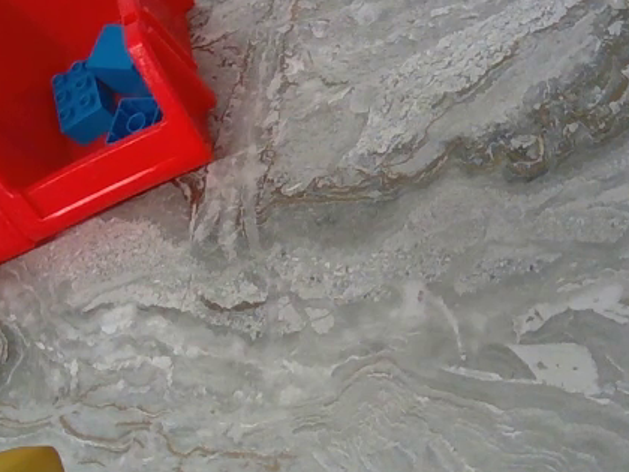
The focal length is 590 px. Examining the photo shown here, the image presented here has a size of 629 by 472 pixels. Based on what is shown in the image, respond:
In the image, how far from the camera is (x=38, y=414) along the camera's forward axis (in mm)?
334

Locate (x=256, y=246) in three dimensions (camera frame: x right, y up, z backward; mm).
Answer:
(-30, -6, -314)

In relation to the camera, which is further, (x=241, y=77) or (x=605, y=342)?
(x=241, y=77)

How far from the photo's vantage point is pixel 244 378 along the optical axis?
0.289 m

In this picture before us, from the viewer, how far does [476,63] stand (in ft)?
0.980

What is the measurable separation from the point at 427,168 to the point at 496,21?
89 millimetres

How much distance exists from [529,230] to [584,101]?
0.224 ft

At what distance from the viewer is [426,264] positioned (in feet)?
0.891

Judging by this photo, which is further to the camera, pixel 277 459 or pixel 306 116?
pixel 306 116

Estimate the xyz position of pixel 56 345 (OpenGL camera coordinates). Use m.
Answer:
(-0.150, -0.064, -0.347)

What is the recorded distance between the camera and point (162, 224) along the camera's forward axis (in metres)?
0.347

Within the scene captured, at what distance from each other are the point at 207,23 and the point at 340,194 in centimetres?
17.1

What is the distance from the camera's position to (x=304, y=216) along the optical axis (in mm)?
308

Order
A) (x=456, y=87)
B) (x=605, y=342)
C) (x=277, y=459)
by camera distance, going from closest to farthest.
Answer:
(x=605, y=342) → (x=277, y=459) → (x=456, y=87)

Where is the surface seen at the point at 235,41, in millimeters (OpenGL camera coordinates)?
(-50, 123, -376)

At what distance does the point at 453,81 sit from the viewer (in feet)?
0.986

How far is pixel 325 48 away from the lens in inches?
13.52

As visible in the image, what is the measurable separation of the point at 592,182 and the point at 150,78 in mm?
215

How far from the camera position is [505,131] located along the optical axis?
0.915 feet

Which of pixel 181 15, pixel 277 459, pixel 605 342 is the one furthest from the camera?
pixel 181 15

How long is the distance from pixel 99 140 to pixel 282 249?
16.1cm

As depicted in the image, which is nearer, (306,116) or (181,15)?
(306,116)

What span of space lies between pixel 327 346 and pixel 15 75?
0.865 ft
